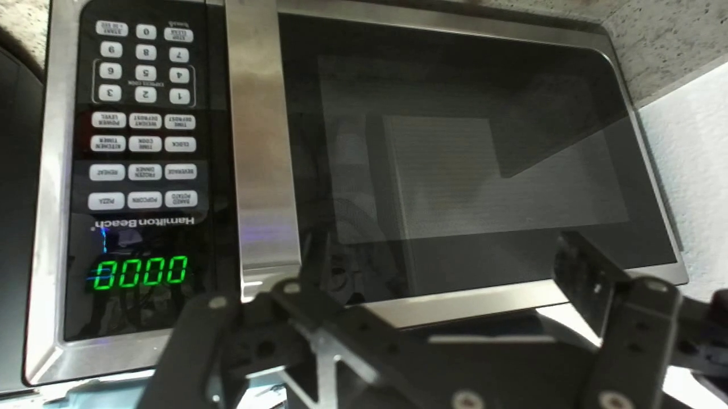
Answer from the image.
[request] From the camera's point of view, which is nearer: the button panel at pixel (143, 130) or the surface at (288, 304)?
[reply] surface at (288, 304)
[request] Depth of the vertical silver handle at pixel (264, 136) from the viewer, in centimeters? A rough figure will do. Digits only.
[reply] 23
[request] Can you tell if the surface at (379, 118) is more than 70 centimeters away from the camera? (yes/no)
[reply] No.
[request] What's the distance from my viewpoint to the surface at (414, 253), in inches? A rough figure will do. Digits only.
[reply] 11
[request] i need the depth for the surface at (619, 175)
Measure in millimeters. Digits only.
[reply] 373
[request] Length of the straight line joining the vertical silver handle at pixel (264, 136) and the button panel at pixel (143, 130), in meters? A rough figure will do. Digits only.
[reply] 0.08
